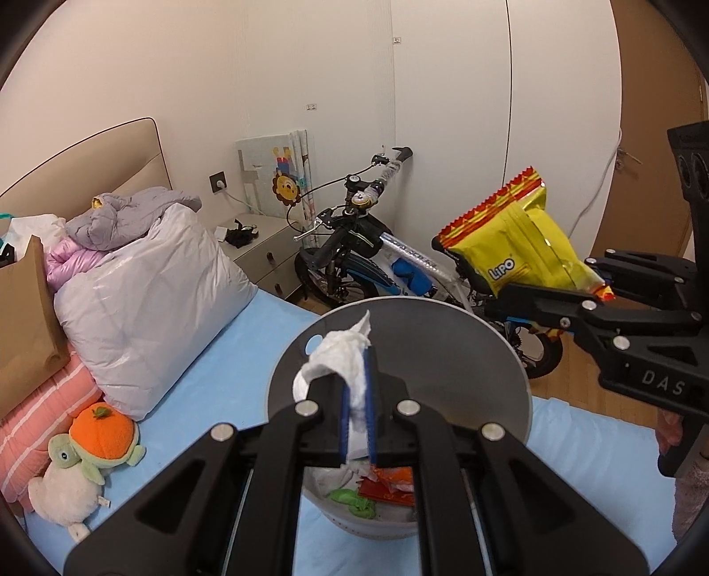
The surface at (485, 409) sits 25 cm from the camera.
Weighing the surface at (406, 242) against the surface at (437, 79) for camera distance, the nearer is the surface at (437, 79).
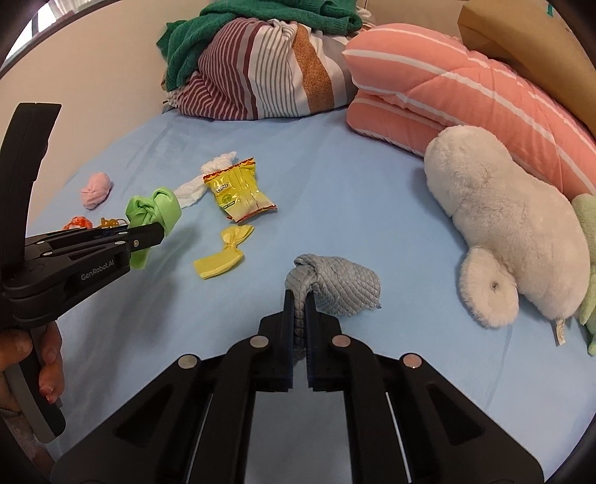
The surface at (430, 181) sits 22 cm from the camera.
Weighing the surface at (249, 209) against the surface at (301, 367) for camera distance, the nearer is the surface at (301, 367).
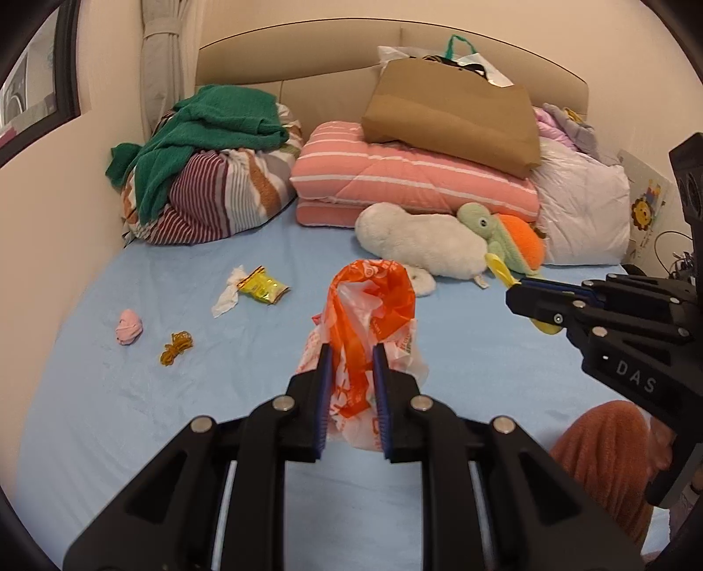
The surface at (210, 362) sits 39 cm from the camera.
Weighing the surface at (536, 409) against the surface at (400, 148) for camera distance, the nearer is the surface at (536, 409).
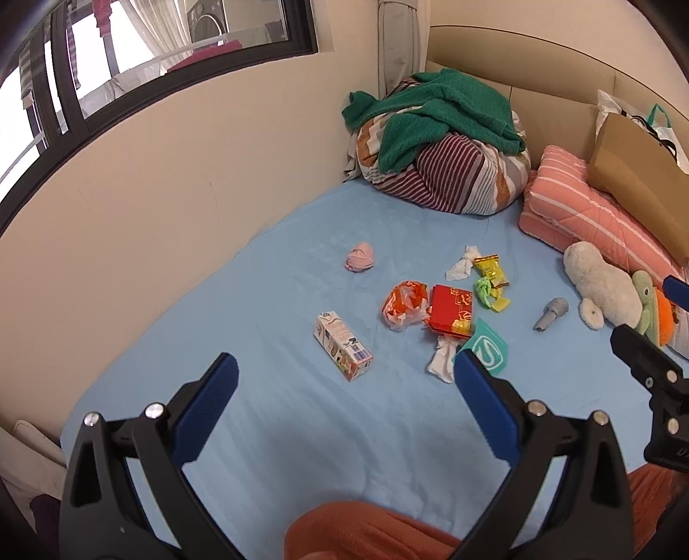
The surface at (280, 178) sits 74 cm from the camera.
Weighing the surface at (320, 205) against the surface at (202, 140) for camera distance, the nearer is the surface at (202, 140).
